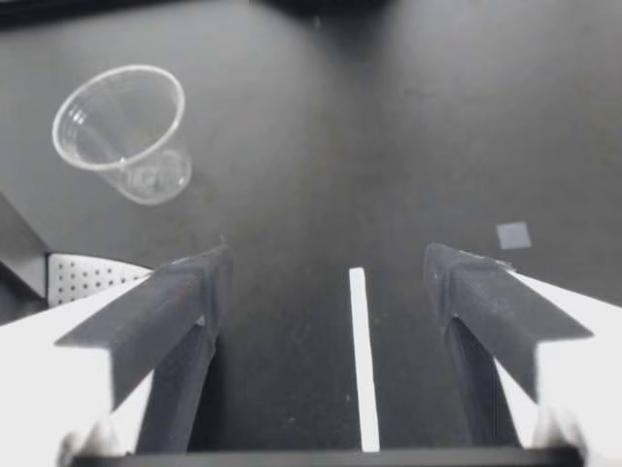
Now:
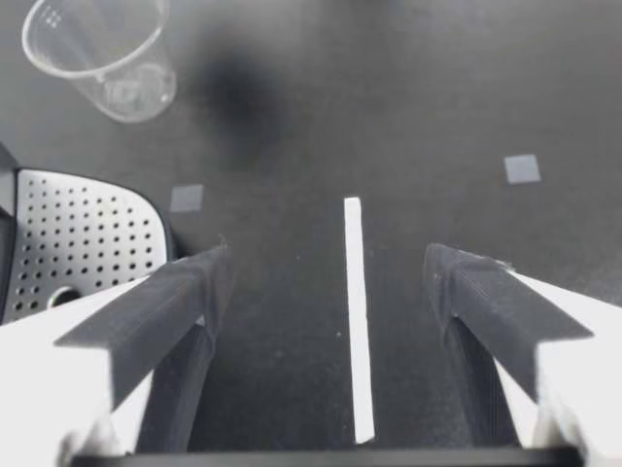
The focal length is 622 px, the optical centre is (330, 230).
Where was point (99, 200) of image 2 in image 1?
[123, 280]
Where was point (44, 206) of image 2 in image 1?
[72, 288]
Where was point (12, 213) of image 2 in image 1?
[43, 295]
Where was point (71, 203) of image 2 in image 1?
[97, 284]
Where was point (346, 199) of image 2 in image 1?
[351, 270]
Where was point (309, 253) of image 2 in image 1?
[318, 321]
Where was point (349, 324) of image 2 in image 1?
[357, 388]
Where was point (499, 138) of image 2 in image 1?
[490, 207]
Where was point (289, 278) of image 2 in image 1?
[299, 346]
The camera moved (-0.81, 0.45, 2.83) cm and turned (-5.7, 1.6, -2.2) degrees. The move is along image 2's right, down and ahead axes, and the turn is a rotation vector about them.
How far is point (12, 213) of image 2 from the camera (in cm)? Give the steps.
Same point in image 1: (43, 295)
Lens distortion: small
Corrected for the turn = (43, 295) rotated by (5.7, -1.6, 2.2) degrees = (22, 222)
Disparity in x = 22 − 12 = 10 px
Pixels from centre = 22 − 330 = -308 px
Depth = (focal length × move right − pixels from centre × move ahead) ÷ disparity = (622 × (-0.81) − (-308) × 2.83) ÷ 10 = (-503.82 − (-871.64)) ÷ 10 = 367.82 ÷ 10 = 36.8 cm
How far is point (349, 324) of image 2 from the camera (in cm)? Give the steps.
Same point in image 1: (357, 388)
Lens distortion: small
Corrected for the turn = (357, 388) rotated by (5.7, -1.6, 2.2) degrees = (334, 324)
Disparity in x = 334 − 349 = -15 px
Pixels from centre = 334 − 330 = 4 px
Depth = (focal length × move right − pixels from centre × move ahead) ÷ disparity = (622 × (-0.81) − 4 × 2.83) ÷ (-15) = (-503.82 − 11.32) ÷ (-15) = -515.14 ÷ (-15) = 34.3 cm
